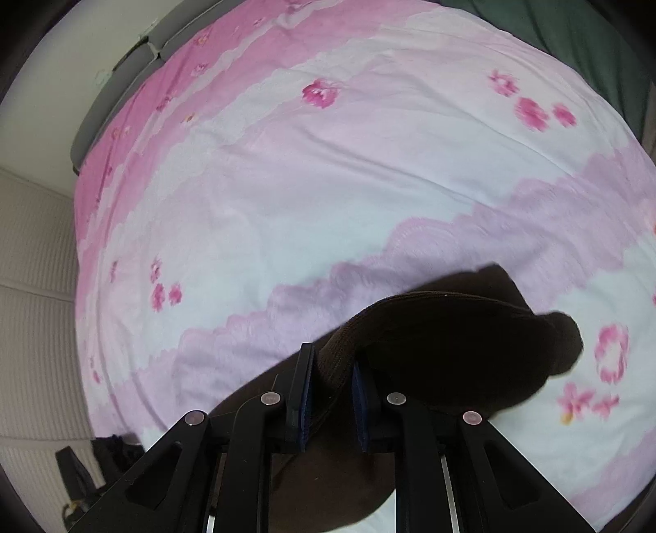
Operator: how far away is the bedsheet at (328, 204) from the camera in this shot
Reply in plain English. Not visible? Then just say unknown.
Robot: In this image, the depth of the bedsheet at (328, 204) is roughly 25.8cm.
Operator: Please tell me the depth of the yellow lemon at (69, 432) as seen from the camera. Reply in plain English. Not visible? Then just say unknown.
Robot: unknown
